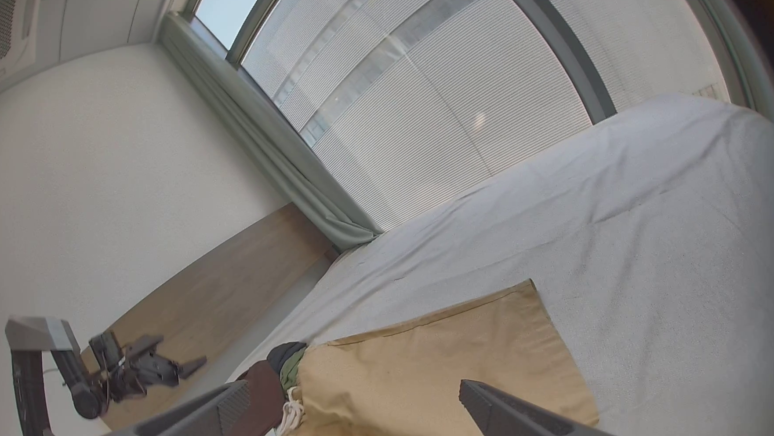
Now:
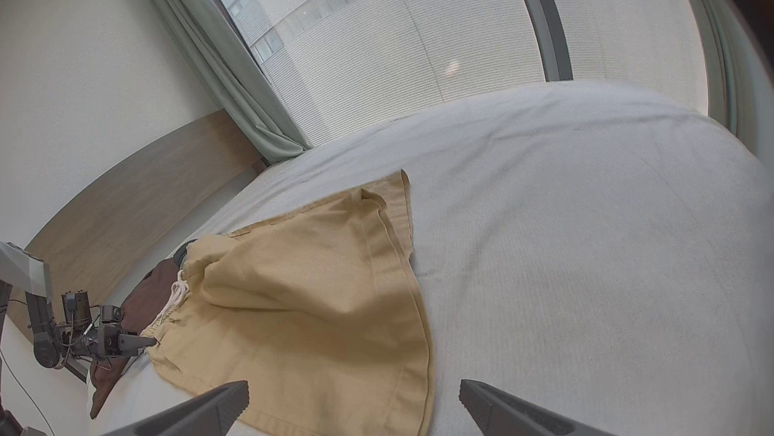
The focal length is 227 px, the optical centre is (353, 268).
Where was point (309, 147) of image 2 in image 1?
[379, 232]
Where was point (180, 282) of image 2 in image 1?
[292, 402]
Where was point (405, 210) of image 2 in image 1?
[553, 331]
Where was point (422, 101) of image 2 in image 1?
[482, 170]
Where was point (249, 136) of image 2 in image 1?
[320, 227]
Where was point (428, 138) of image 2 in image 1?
[523, 223]
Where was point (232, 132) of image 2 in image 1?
[303, 224]
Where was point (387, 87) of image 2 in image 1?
[445, 163]
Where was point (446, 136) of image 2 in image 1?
[543, 220]
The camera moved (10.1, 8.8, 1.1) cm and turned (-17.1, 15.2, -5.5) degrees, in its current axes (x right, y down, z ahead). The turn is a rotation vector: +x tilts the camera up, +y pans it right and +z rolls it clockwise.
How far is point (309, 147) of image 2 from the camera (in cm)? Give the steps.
In image 1: (379, 232)
Lens distortion: too large to triangulate
Depth: about 118.9 cm
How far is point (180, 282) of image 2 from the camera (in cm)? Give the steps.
In image 1: (292, 402)
Lens distortion: too large to triangulate
Depth: about 36.9 cm
